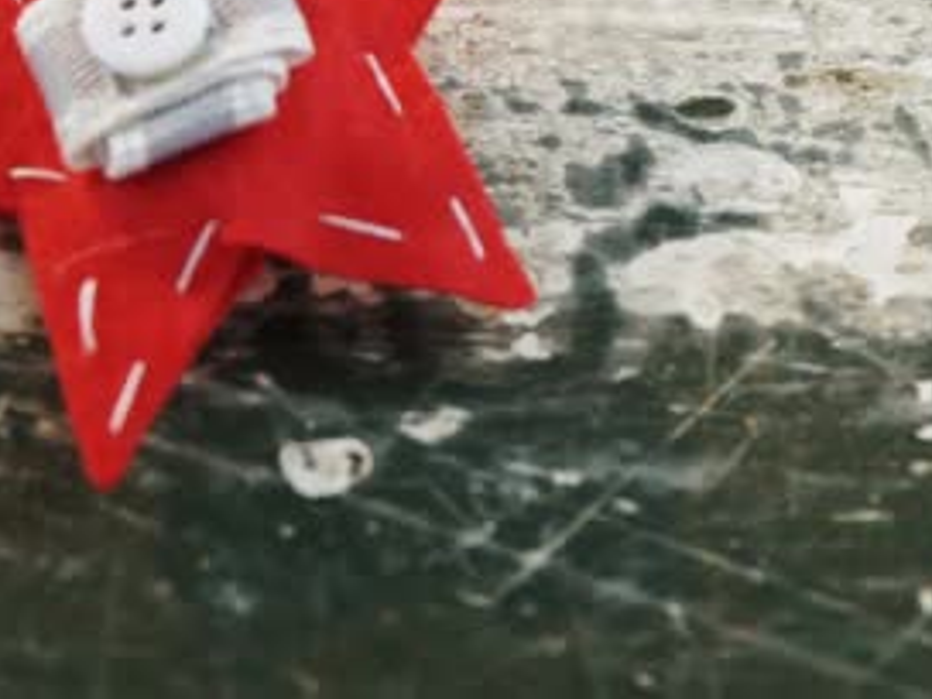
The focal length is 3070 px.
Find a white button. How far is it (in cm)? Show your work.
Pixel: (145, 18)
Edges: (80, 32), (207, 1)
Apparent span = sqrt((207 - 80)^2 + (32 - 1)^2) = 131 px
Physical span ≈ 1.1 cm
Depth = focal length * physical span / apparent span = 3070 * 1.1 / 131 = 25.8 cm
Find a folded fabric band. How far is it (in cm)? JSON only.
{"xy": [190, 87], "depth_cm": 26.9}
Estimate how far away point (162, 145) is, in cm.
26.9
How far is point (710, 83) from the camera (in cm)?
29.9
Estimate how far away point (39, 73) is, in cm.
27.3
